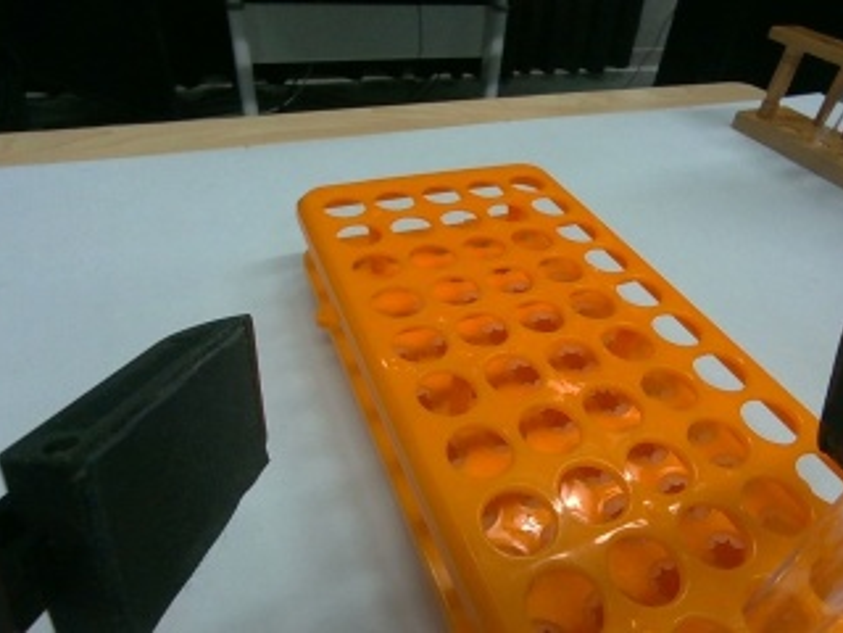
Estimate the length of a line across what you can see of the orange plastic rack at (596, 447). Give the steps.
Real size ≈ 12.4 cm
Edge pixels: (389, 469), (716, 329)
Size in the image = sqrt((716 - 389)^2 + (469 - 329)^2) = 356 px
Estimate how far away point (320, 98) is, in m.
2.02
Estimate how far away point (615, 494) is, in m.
0.15
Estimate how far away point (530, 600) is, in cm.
12.8
